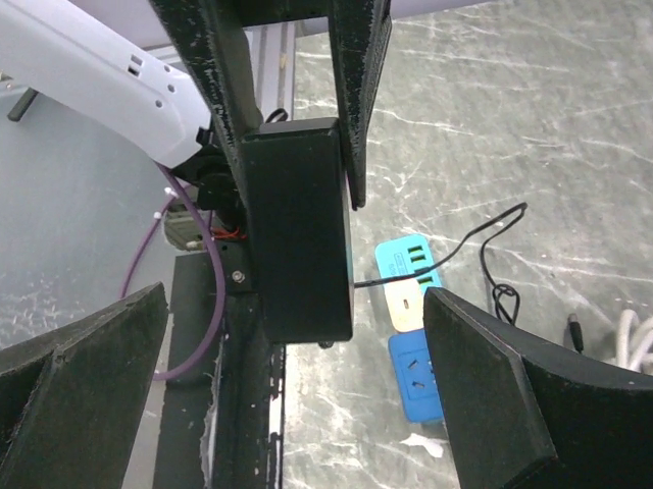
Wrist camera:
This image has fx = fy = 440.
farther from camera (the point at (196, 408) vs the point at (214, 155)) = The point at (196, 408).
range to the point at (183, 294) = 0.462 m.
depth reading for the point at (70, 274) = 0.505 m.
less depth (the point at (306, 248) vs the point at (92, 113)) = The point at (306, 248).
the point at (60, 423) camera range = 0.085 m.
